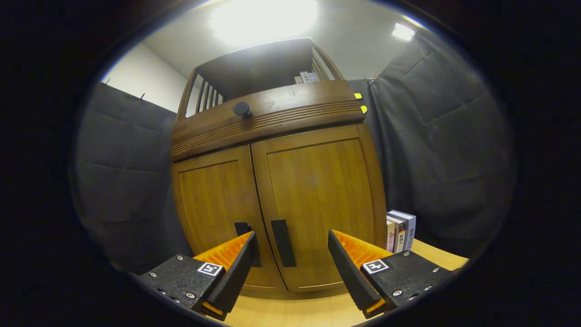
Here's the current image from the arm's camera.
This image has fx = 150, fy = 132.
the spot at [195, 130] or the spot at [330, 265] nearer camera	the spot at [330, 265]
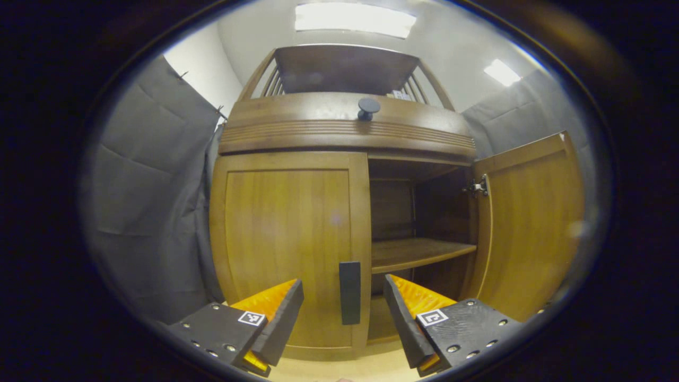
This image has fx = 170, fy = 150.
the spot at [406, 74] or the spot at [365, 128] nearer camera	the spot at [365, 128]
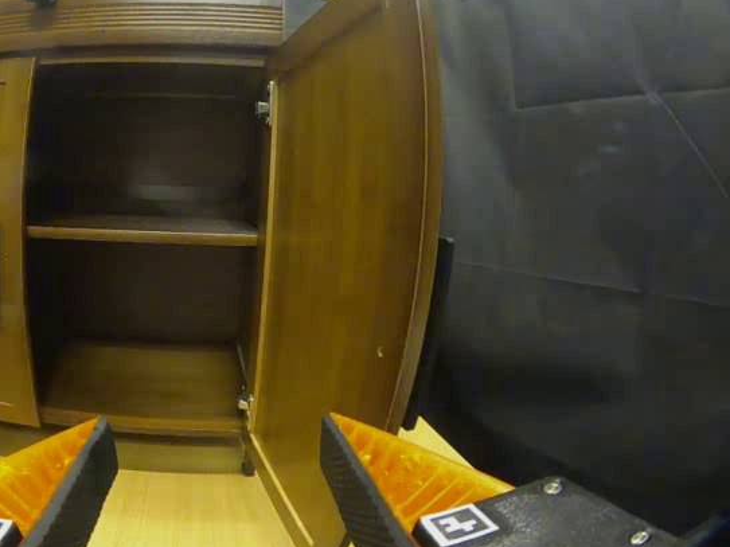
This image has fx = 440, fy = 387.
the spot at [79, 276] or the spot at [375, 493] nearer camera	the spot at [375, 493]
